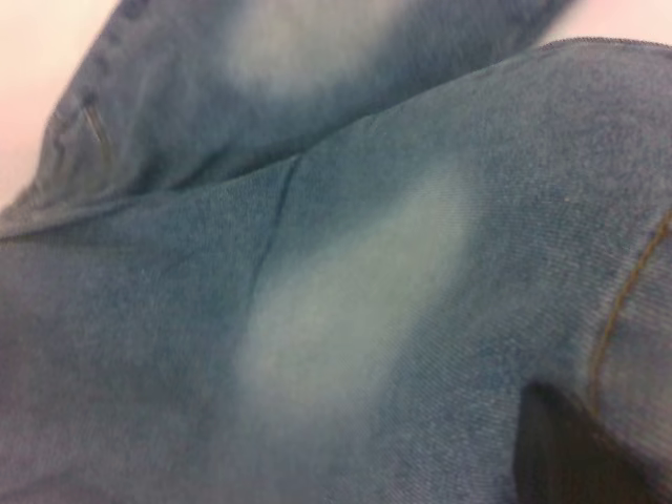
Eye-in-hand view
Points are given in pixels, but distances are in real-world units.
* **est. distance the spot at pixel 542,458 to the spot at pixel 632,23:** 11 inches
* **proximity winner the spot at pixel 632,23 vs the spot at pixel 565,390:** the spot at pixel 565,390
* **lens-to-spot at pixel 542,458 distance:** 4 inches
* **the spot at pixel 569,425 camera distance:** 4 inches
